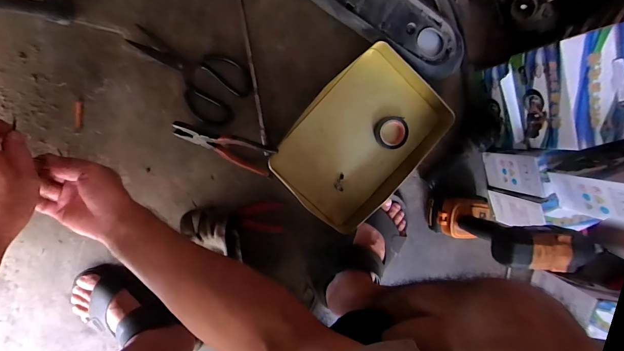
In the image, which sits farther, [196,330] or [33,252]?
[33,252]

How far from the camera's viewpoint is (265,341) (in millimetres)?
325

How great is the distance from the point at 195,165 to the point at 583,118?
62.6 cm

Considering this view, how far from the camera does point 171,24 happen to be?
0.58 meters

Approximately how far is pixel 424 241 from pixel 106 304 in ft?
2.08

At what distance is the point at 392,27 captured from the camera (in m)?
0.60

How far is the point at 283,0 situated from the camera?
598mm

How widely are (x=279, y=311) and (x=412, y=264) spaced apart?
485mm

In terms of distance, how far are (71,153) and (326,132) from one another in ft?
1.54

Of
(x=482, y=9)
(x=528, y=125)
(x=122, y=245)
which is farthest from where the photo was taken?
(x=482, y=9)

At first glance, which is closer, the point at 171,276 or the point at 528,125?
the point at 171,276

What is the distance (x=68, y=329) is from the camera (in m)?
0.63

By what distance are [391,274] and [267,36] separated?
54.9 cm

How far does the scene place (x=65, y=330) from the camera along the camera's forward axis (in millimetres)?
631

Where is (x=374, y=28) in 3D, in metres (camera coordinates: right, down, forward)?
(0.112, -0.262, 0.583)

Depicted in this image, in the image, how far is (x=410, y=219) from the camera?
69.8cm

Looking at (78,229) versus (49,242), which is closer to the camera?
(78,229)

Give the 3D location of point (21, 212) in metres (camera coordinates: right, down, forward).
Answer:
(-0.279, 0.036, 0.310)

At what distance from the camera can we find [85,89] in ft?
1.89

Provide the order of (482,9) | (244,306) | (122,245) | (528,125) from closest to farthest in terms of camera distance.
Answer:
(244,306), (122,245), (528,125), (482,9)

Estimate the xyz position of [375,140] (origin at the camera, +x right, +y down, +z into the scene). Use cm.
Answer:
(12.6, -6.9, 64.5)

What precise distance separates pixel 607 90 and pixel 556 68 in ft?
0.24

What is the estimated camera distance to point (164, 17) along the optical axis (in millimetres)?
573
